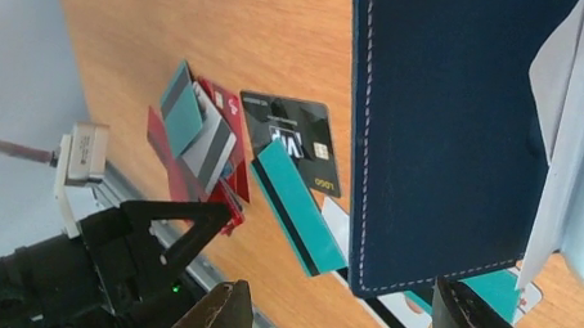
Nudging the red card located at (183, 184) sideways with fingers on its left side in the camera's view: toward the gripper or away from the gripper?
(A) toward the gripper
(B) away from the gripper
(A)
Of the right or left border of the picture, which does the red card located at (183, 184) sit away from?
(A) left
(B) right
(B)
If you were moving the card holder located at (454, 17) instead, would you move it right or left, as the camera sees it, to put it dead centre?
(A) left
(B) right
(A)
